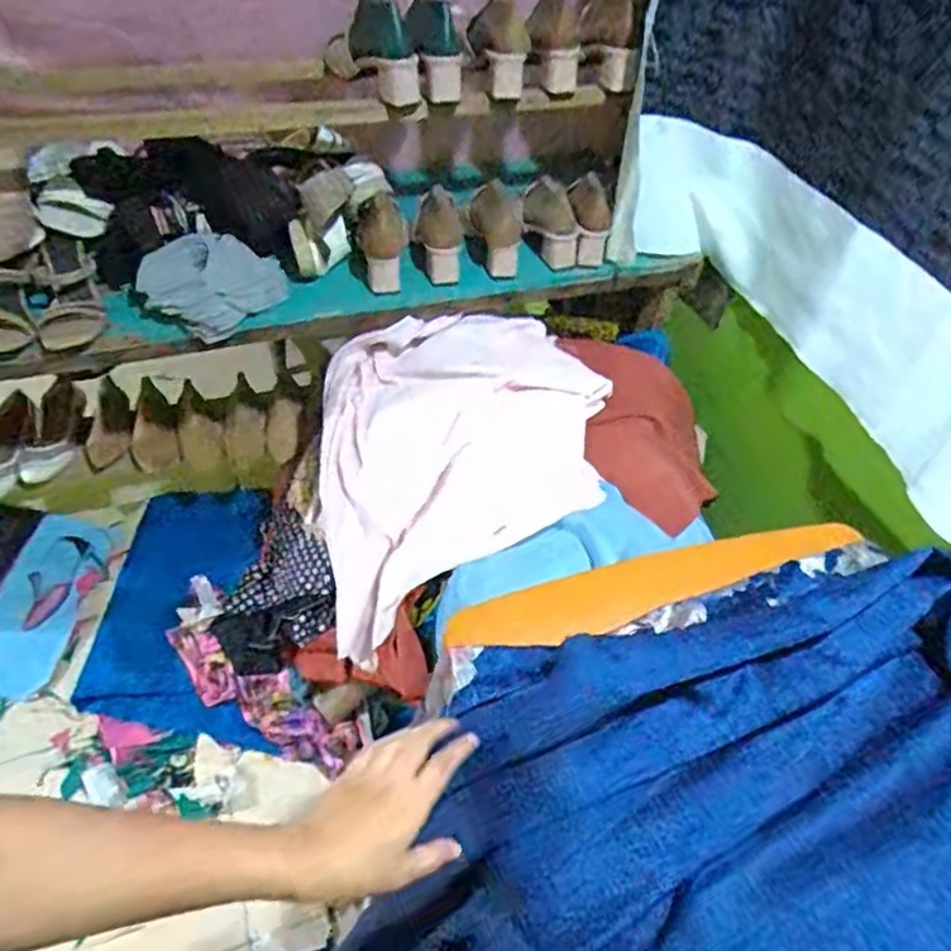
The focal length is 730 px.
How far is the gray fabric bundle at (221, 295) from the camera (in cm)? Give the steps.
Opposite edges: (134, 288), (289, 288)
True span ≈ 23.0 cm
Apparent span = 289 − 134 = 155 px
Depth = focal length × true span ÷ apparent span = 730 × 23.0 ÷ 155 = 108.3 cm
